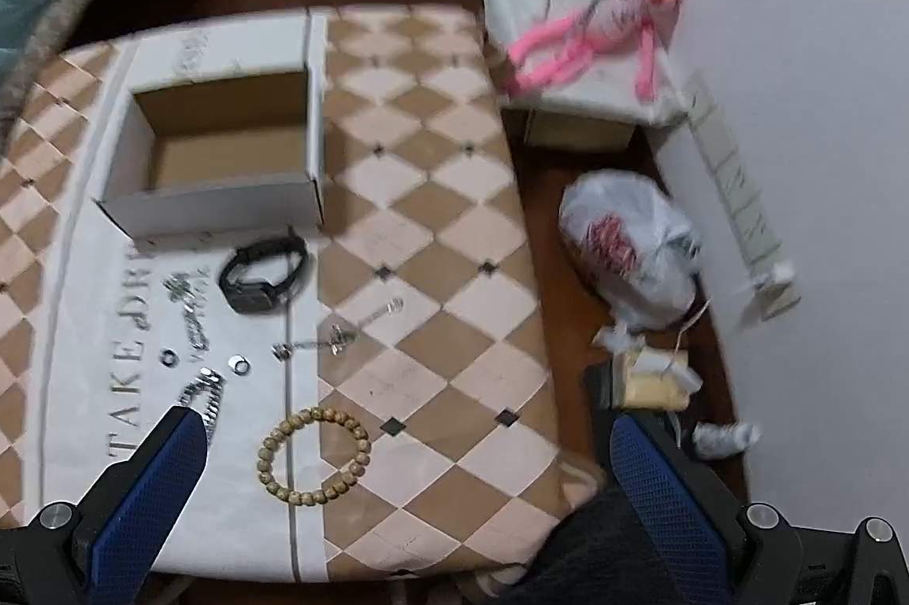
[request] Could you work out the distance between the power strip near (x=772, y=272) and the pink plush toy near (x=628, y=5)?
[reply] 53.8 cm.
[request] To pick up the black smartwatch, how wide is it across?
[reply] 7.0 cm.
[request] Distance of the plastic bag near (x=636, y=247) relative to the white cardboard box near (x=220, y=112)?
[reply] 61.1 cm.
